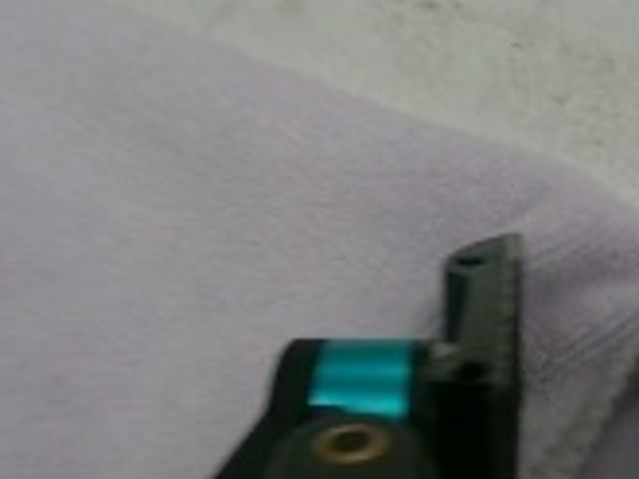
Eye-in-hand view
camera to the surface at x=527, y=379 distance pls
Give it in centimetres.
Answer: 9.7
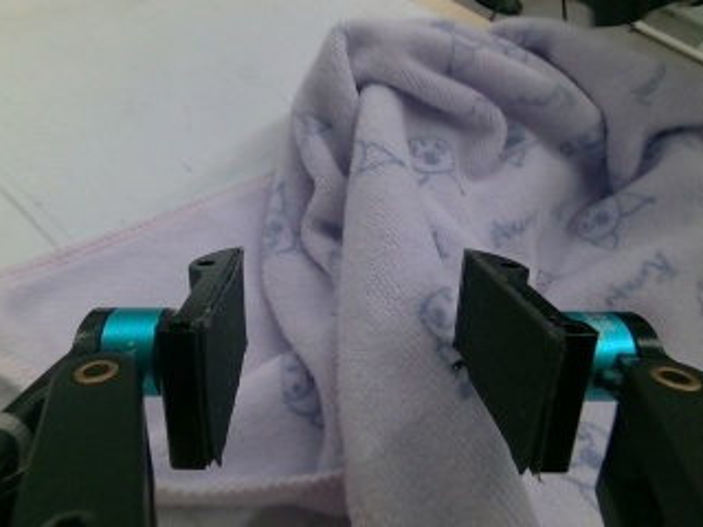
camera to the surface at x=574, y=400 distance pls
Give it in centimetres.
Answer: 7.1
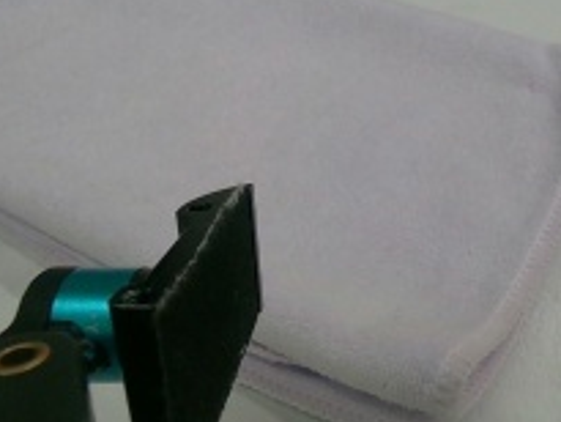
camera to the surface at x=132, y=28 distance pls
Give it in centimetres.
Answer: 32.8
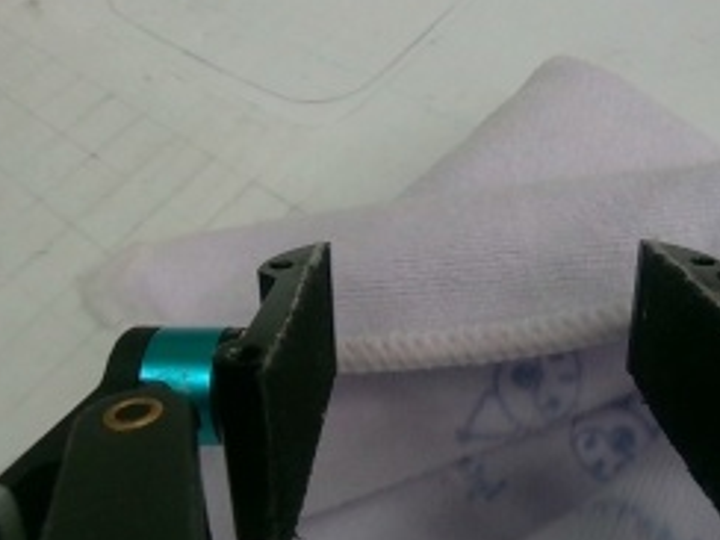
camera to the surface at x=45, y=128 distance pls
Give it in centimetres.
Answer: 24.5
